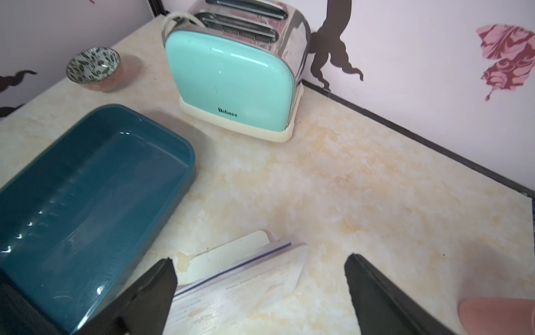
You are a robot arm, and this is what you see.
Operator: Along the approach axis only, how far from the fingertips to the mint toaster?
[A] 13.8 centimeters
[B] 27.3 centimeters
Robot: B
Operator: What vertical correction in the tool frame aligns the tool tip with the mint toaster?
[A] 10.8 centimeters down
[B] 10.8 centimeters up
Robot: B
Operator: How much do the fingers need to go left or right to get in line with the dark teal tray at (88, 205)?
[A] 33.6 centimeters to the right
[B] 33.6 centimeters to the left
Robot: B
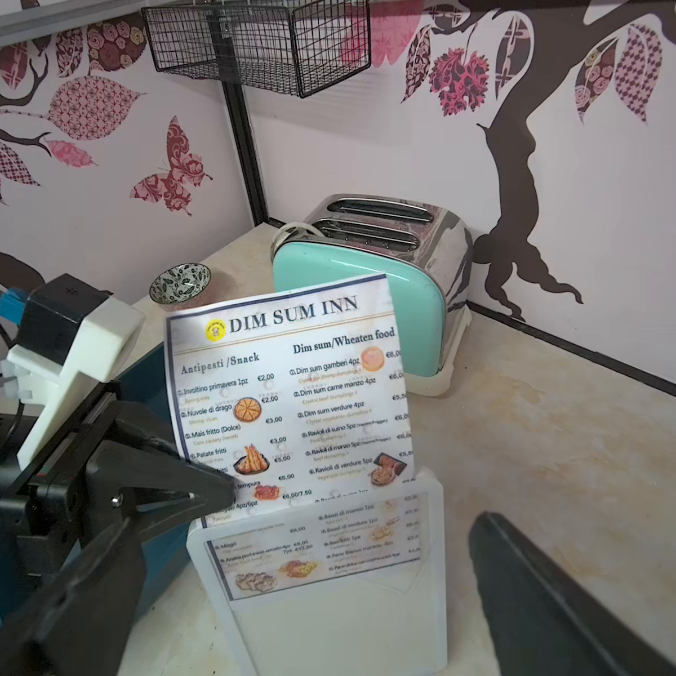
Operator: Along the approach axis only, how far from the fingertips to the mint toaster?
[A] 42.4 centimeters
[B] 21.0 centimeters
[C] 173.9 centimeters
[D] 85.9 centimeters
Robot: A
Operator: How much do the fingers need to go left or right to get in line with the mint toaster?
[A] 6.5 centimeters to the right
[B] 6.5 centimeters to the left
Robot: A
